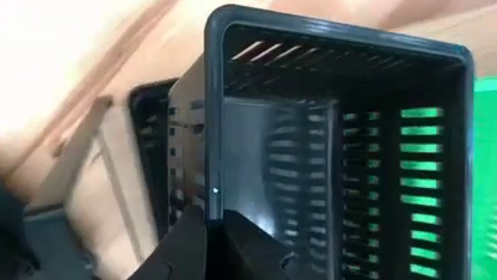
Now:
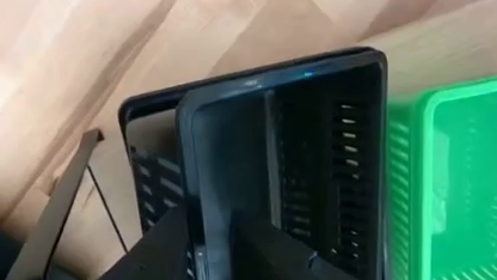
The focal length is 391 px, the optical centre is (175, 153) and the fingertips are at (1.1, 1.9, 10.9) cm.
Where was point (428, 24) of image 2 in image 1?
[439, 23]
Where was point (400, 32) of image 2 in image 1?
[414, 29]
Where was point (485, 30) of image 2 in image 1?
[494, 34]
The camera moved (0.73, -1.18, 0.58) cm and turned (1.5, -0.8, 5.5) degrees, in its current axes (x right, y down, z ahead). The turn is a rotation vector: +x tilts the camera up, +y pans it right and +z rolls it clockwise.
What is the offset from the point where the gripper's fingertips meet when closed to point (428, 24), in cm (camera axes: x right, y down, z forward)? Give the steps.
In image 1: (439, 23)
Lens distortion: small
Without the rotation = (439, 23) rotated by (-1.5, 0.8, -5.5) degrees = (431, 8)
Parallax in y = 8 - 24 = -16 px
Pixels from centre = 8 - 153 = -145 px
Depth = (focal length * move down - pixels from centre * move ahead) / parallax = (391 * (-1.18) - (-145) * 0.58) / (-16) = (-461.38 - (-84.1)) / (-16) = -377.28 / (-16) = 23.6 cm
Right of the camera ~ 15.5 cm
Down from the camera ~ -7.9 cm
Offset = (right, down, depth) - fingertips = (15.5, -7.9, 23.6) - (1.1, 1.9, 10.9) = (14.4, -9.8, 12.7) cm
Between the fingers? no
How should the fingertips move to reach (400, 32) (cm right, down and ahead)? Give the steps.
In image 1: (414, 29)
Lens distortion: small, but there's too little parallax to triangulate reliably
Estimated depth ~ 22.7 cm
Right of the camera ~ 13.2 cm
Down from the camera ~ -7.1 cm
Offset = (right, down, depth) - fingertips = (13.2, -7.1, 22.7) - (1.1, 1.9, 10.9) = (12.1, -9.0, 11.8) cm
Between the fingers? no
